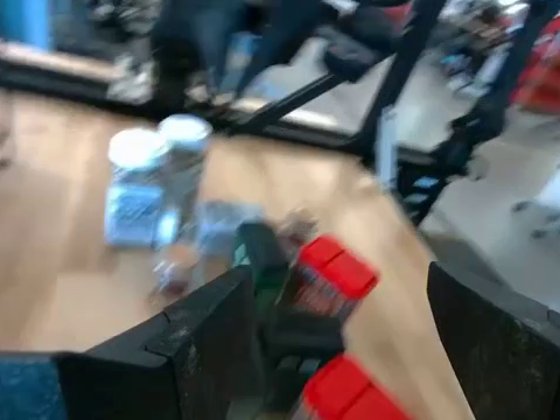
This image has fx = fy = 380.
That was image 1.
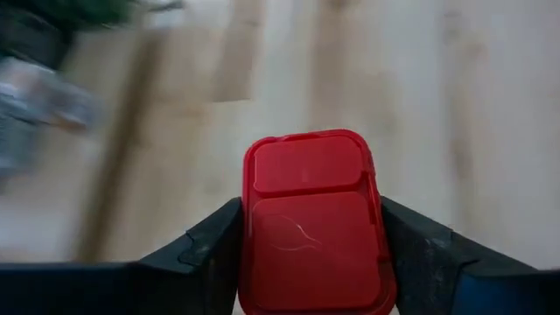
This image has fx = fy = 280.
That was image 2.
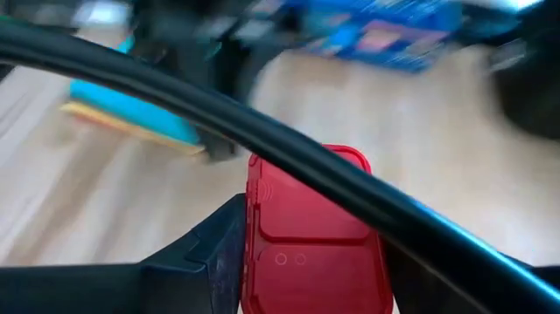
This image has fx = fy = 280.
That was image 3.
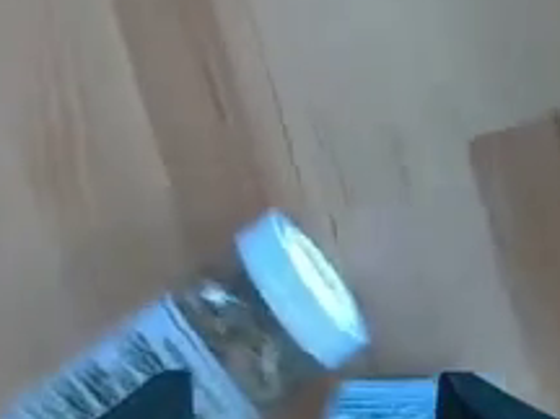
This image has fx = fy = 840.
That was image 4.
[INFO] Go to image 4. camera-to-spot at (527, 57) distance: 9.6 inches
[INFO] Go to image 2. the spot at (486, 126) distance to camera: 8.2 inches
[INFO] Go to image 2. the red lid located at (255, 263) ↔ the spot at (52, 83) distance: 9.2 inches
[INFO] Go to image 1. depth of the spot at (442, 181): 32.3 inches
